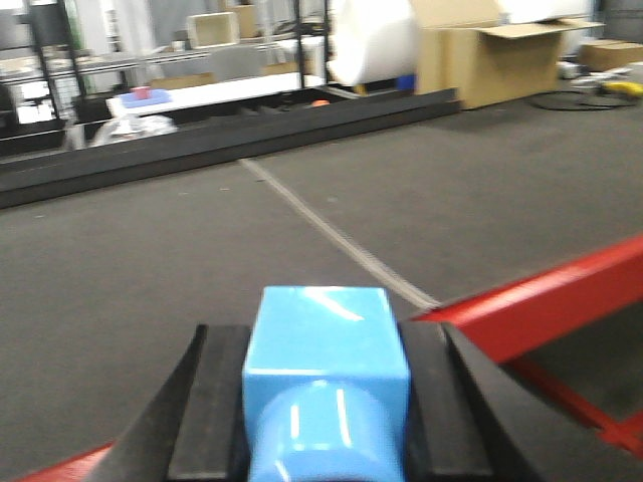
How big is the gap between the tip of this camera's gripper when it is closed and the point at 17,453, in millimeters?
532

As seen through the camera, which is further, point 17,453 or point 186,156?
point 186,156

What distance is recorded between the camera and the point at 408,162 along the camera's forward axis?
121.8 centimetres

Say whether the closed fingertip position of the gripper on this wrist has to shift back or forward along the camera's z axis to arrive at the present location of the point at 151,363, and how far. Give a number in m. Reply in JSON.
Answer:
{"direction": "forward", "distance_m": 0.503}

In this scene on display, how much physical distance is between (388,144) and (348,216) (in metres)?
0.467

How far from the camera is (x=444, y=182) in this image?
108.4 centimetres

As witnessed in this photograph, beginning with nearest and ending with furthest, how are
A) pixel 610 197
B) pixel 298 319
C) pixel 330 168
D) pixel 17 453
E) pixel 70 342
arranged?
pixel 298 319 < pixel 17 453 < pixel 70 342 < pixel 610 197 < pixel 330 168

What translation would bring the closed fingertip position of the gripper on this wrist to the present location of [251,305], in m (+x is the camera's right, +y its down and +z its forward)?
(-0.099, 0.088, 0.600)

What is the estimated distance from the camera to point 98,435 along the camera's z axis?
521mm

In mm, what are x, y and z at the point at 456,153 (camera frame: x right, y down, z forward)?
(338, -175, 1243)

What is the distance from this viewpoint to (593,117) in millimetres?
1372

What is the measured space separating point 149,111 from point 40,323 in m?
1.412

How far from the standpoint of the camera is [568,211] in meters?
0.905

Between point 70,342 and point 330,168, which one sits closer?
point 70,342

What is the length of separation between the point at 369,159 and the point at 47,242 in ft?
2.441

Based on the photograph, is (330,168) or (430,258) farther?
(330,168)

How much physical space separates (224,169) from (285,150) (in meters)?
0.194

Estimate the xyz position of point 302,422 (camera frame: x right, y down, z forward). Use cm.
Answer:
(-0.3, 3.2, 8.1)

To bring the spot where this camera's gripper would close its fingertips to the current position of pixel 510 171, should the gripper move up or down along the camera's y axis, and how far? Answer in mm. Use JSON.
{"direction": "up", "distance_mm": 145}

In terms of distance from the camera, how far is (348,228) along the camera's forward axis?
92.1 centimetres

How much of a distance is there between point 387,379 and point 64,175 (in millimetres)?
1272

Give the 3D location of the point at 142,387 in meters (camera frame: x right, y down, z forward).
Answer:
(-0.207, 0.190, 0.586)

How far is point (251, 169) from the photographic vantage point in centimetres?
128.9

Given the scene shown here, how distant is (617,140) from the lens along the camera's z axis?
3.922 feet

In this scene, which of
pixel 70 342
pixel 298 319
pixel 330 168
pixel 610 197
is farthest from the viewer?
pixel 330 168

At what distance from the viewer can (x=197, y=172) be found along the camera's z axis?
4.276 feet

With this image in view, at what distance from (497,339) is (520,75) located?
120.5cm
